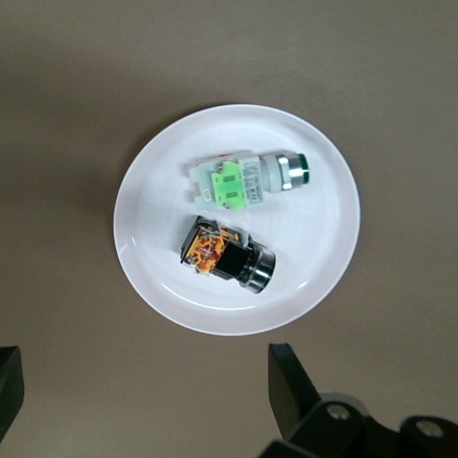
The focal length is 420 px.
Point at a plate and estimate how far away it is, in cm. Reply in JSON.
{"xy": [308, 224], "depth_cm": 33.0}
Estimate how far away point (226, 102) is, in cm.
30.7
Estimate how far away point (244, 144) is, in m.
0.31
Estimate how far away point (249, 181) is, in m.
0.29
